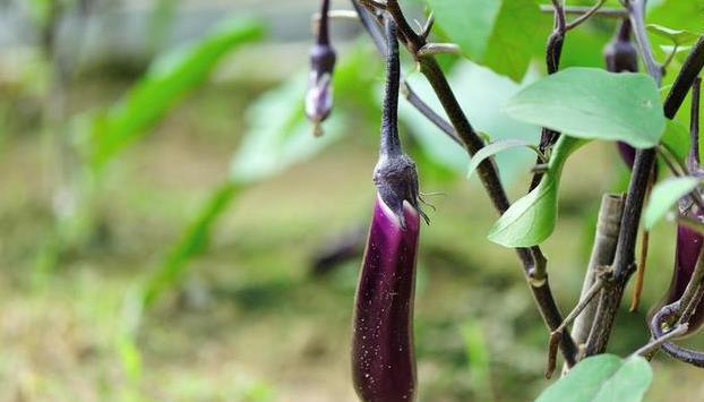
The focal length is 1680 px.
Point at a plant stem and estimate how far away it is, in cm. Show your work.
Position in the image: (599, 258)
Edges: (577, 343), (616, 195)
Size in the image = √((616 - 577)² + (343 - 195)²) = 153 px
Physical size ≈ 9.2 cm
Distance = focal length × physical size / size in the image = 1680 × 9.2 / 153 = 101.0 cm
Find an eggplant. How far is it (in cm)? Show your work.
Position in the image: (623, 63)
Edges: (621, 20), (628, 167)
Size in the image = √((628 - 621)² + (167 - 20)²) = 147 px
Physical size ≈ 9.6 cm
Distance = focal length × physical size / size in the image = 1680 × 9.6 / 147 = 109.7 cm
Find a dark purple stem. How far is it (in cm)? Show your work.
Position in the image: (391, 96)
Edges: (389, 156), (392, 19)
Size in the image = √((392 - 389)² + (156 - 19)²) = 137 px
Physical size ≈ 7.4 cm
Distance = focal length × physical size / size in the image = 1680 × 7.4 / 137 = 90.7 cm
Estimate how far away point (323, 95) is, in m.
1.100
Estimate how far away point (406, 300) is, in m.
0.932
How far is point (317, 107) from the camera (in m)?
1.092
